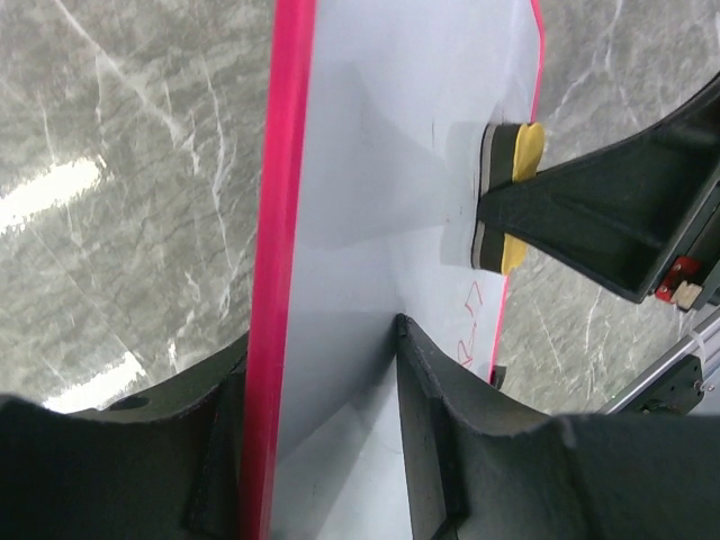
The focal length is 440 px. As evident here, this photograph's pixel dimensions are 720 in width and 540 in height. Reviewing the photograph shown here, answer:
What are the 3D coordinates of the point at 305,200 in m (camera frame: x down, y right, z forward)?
(-0.015, -0.011, 0.091)

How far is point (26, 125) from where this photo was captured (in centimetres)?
21.7

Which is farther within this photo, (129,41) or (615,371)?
(615,371)

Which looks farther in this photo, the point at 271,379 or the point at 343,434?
the point at 343,434

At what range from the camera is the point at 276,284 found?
3.38 inches

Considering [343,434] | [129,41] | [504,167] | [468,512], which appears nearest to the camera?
[468,512]

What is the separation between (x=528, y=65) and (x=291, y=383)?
24.6 cm

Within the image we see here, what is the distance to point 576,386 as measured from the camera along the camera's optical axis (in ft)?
1.43

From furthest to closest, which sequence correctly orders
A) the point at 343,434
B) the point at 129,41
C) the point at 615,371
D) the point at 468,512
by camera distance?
the point at 615,371
the point at 129,41
the point at 343,434
the point at 468,512

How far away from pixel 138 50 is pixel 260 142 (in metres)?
0.08

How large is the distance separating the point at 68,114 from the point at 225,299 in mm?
130

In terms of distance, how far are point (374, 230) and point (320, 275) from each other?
27mm

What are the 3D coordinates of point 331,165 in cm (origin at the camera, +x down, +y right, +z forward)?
(-2.4, -0.6, 9.8)

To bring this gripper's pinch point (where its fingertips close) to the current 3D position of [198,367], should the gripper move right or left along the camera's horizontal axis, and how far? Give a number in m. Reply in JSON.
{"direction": "left", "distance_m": 0.029}

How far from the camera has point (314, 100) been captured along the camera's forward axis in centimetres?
8.9

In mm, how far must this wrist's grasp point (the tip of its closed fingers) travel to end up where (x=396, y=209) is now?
44

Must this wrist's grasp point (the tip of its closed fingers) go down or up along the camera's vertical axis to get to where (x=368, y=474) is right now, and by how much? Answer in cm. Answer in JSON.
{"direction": "down", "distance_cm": 5.0}

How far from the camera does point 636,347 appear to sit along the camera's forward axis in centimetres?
45.9

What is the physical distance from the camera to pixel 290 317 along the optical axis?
3.67 inches

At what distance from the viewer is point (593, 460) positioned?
0.106 ft

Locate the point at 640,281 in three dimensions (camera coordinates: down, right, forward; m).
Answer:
(0.004, 0.111, 0.171)

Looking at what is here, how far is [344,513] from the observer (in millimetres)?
137

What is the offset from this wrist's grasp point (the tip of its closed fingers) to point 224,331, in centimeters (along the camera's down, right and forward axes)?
(2.0, -8.0, 13.2)

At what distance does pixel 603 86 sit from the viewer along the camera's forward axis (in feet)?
1.18

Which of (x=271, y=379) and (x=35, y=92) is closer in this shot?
(x=271, y=379)

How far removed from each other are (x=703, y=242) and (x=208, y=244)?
9.54 inches

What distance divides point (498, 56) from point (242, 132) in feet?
0.48
